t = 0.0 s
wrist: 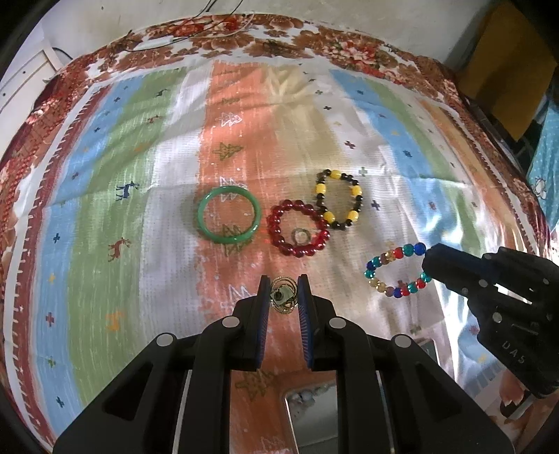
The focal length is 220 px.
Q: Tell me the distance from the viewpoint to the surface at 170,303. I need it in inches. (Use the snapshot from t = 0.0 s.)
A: 7.1
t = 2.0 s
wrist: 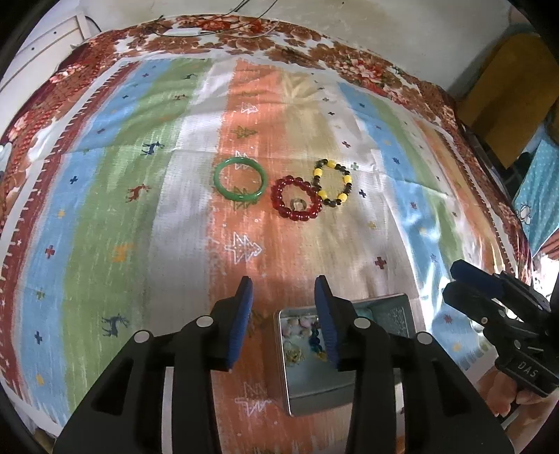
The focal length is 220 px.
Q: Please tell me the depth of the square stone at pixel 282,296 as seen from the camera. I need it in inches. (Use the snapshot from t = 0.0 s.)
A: 4.8
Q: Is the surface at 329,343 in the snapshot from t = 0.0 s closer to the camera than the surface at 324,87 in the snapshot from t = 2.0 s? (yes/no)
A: yes
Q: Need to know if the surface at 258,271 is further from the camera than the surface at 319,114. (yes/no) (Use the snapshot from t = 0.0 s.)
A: no
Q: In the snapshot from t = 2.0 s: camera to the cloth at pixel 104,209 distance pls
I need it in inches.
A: 7.9
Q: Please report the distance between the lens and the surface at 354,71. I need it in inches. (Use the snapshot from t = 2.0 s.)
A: 24.7
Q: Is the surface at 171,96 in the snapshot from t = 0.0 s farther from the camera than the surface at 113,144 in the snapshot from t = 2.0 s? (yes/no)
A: yes
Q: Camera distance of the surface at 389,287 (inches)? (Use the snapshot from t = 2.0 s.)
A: 10.4
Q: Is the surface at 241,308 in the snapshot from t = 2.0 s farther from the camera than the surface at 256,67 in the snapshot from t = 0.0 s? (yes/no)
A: no
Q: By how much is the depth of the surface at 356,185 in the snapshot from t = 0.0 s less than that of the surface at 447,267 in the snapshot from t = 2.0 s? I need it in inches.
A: 2.0
